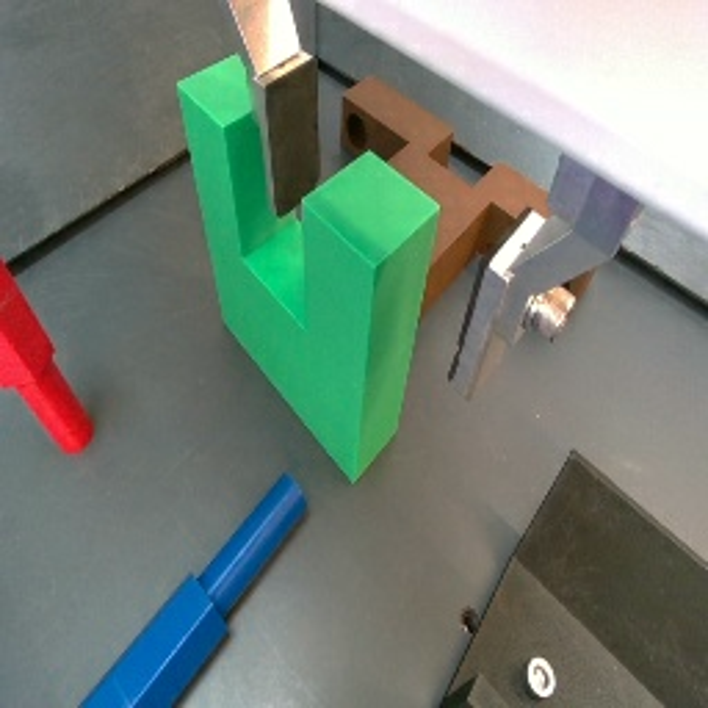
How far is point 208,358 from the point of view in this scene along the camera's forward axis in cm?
22.4

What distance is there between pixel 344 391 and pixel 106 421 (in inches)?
4.79

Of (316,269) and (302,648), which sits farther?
(302,648)

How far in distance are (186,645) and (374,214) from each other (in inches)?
4.84

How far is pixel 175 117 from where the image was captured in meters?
0.29

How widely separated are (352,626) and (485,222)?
0.18 metres

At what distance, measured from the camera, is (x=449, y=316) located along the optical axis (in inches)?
9.62

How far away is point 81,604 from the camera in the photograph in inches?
6.57

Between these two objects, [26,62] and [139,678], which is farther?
[26,62]

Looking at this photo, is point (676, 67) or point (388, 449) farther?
point (388, 449)

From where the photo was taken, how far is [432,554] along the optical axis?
18.2cm

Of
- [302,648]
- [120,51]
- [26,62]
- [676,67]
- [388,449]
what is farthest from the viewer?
[120,51]

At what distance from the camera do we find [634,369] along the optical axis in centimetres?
23.2

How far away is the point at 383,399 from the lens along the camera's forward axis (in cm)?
17.1

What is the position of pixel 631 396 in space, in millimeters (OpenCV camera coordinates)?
(149, 16, 223)

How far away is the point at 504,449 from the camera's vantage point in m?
0.21

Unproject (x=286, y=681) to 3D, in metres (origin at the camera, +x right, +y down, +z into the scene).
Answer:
(-0.022, 0.090, 0.158)

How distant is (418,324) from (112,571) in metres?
0.17

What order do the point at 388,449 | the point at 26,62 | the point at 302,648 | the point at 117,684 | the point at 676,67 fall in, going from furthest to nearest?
the point at 26,62
the point at 388,449
the point at 302,648
the point at 117,684
the point at 676,67

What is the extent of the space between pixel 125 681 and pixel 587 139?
16.5 centimetres

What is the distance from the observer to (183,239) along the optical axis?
265 millimetres

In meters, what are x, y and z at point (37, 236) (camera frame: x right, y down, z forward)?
(-0.178, -0.052, 0.247)

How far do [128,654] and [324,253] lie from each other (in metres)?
0.12
